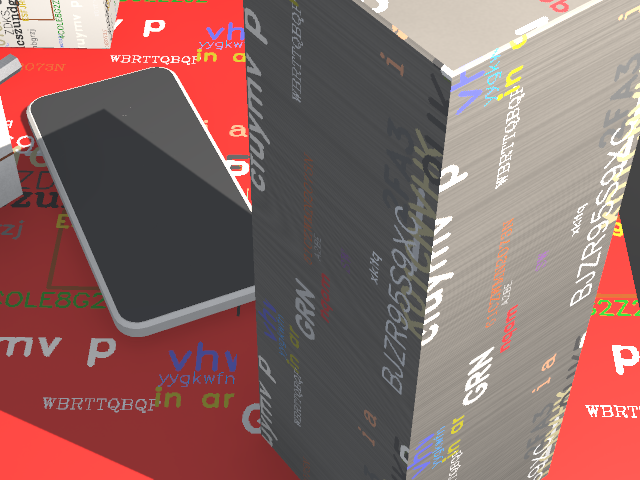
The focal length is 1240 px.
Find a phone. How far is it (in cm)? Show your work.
Position in the image: (148, 199)
Edge pixels: (75, 229), (227, 164)
Span in pixels = √((227 − 75)² + (229 − 164)²) = 165 px
Physical span ≈ 7.1 cm
Distance = focal length × physical span / span in pixels = 1240 × 7.1 / 165 = 53.4 cm
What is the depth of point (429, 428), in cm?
34.8
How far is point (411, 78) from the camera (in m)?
0.26
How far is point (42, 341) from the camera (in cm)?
47.6
